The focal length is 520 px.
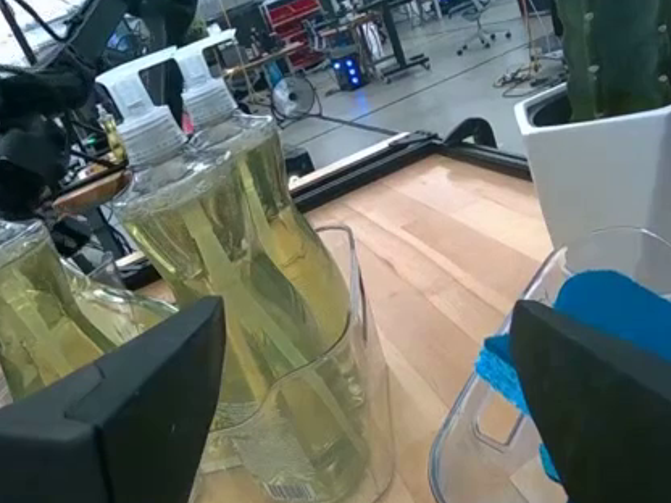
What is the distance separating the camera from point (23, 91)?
48.0cm

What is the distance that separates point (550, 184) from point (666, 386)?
27.8 centimetres

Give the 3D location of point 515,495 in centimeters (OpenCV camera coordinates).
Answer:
(8.4, 11.4, 24.9)

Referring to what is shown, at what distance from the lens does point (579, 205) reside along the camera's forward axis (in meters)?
0.324

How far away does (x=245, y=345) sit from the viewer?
0.255 m

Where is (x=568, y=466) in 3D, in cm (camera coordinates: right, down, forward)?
(3.9, 3.6, 8.9)

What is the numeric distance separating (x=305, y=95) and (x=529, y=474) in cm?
442.6

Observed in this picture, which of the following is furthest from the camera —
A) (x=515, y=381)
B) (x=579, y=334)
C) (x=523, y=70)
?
(x=523, y=70)

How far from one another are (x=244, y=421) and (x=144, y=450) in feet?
0.626

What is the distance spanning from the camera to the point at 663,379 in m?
0.072

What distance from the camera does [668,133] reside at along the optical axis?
262 mm

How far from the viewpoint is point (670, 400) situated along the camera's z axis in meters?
0.067

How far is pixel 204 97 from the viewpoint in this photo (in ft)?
0.909

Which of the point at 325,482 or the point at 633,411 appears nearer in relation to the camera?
the point at 633,411

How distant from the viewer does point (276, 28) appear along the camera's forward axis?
4.257 metres

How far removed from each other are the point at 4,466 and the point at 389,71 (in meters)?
4.972

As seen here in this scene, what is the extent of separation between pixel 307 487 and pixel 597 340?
230 mm

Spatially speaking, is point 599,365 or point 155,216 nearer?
point 599,365

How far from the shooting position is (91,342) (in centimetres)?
26.6

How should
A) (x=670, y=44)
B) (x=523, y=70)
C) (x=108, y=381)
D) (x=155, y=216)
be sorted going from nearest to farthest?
1. (x=108, y=381)
2. (x=155, y=216)
3. (x=670, y=44)
4. (x=523, y=70)

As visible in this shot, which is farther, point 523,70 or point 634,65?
point 523,70

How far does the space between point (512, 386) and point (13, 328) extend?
225mm

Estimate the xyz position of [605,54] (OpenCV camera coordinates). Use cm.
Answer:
(14.4, -10.6, 28.2)
